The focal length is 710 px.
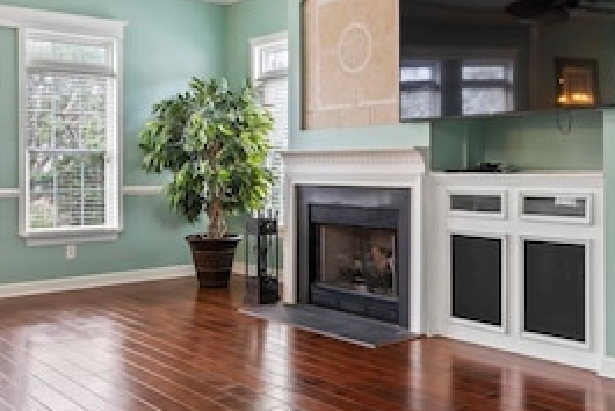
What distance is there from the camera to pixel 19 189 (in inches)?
247

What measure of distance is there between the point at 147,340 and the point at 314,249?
5.16 ft

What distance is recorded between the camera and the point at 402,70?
4.79 metres

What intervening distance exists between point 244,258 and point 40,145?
228 centimetres

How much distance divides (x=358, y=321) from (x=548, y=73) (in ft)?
7.10

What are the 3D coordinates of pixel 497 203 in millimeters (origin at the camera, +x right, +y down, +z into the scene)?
(1178, -20, 4362)

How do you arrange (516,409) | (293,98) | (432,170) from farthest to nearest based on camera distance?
1. (293,98)
2. (432,170)
3. (516,409)

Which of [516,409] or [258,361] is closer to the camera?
[516,409]

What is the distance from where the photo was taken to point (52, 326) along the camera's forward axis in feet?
16.8

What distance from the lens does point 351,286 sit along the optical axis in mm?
5451

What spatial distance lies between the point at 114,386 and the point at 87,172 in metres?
3.42

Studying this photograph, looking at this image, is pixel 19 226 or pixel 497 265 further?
pixel 19 226

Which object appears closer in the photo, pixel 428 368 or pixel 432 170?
pixel 428 368

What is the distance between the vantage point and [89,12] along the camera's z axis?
662cm

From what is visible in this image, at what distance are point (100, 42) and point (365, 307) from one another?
3.62 meters

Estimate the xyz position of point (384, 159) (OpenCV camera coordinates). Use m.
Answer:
(0.54, -0.33, 4.95)

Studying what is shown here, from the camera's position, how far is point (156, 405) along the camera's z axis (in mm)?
3409

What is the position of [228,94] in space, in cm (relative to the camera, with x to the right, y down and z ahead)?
(-73, -104, 660)

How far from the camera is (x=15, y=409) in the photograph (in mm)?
3401

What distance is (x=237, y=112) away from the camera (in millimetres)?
6514

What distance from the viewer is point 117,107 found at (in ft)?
22.5

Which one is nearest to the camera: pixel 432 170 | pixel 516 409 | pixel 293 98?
pixel 516 409

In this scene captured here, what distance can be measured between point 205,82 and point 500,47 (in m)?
3.69
